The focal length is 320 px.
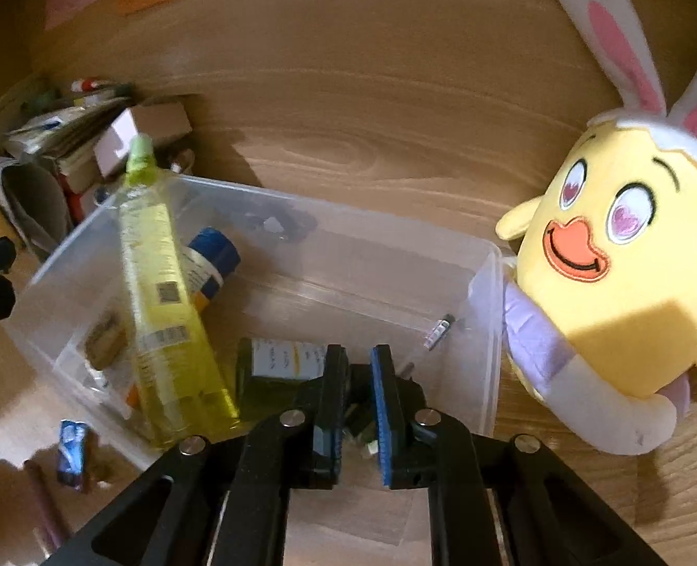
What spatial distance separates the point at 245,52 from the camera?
7.84 inches

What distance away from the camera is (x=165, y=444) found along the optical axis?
123 millimetres

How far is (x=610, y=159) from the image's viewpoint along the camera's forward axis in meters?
0.105

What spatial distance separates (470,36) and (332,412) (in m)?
0.224

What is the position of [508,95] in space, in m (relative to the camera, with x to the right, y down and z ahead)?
(0.110, -0.129, 0.174)

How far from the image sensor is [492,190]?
234 mm

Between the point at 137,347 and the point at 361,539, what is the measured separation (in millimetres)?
150

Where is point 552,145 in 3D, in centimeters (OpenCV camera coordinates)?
(15.1, -10.1, 18.7)

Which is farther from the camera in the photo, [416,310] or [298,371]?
[416,310]

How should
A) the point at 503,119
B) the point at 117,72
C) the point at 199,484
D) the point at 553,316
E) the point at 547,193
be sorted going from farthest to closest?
the point at 117,72 → the point at 503,119 → the point at 547,193 → the point at 553,316 → the point at 199,484

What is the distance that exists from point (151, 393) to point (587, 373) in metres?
0.198

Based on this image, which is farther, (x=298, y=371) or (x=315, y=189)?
(x=315, y=189)

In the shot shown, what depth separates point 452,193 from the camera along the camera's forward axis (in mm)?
247

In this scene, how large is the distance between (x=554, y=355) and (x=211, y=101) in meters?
0.312

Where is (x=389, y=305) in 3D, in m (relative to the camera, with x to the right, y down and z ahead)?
(0.029, 0.016, 0.225)

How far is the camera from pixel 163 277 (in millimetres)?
152

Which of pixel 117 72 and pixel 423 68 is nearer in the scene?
pixel 423 68

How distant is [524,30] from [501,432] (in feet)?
0.841

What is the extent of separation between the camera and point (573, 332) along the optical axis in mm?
117

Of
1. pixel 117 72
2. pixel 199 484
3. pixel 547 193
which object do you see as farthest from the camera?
pixel 117 72

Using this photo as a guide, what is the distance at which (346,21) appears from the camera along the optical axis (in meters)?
0.168

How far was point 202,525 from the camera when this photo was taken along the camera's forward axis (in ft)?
0.161

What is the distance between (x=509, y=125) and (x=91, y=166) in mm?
368
